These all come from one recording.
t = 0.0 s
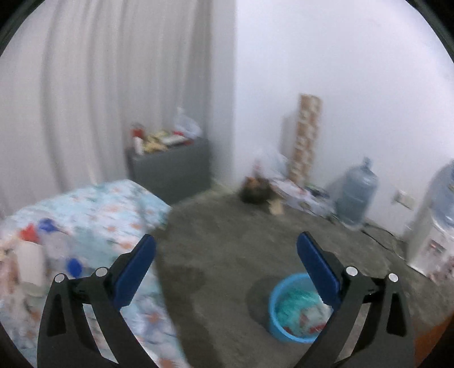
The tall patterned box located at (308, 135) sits 109.9 cm from the camera.
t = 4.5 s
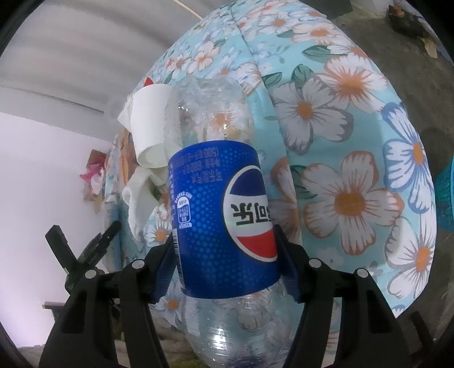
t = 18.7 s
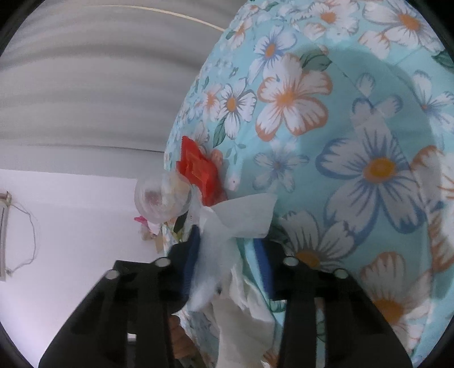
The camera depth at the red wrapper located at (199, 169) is 19.9 cm.
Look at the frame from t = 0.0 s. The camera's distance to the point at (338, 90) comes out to 91.3 cm.
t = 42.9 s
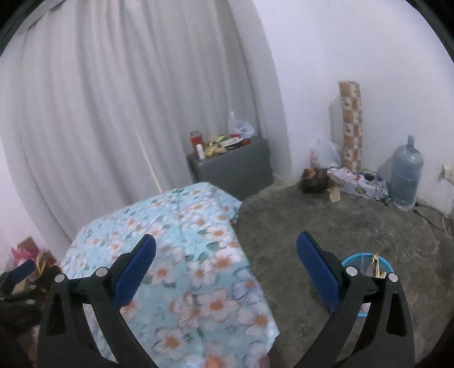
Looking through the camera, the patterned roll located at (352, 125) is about 96.7 cm away.
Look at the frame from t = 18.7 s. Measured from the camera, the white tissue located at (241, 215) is 11.8 cm away.
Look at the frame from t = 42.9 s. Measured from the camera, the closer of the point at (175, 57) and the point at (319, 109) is the point at (175, 57).
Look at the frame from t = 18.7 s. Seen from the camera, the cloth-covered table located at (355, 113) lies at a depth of 6.7 cm.
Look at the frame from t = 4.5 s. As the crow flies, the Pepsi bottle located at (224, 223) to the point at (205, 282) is 3.3 cm.
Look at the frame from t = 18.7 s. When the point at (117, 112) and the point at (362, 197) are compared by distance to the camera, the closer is the point at (362, 197).
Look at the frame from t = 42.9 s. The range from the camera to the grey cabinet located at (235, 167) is 121.2 cm.
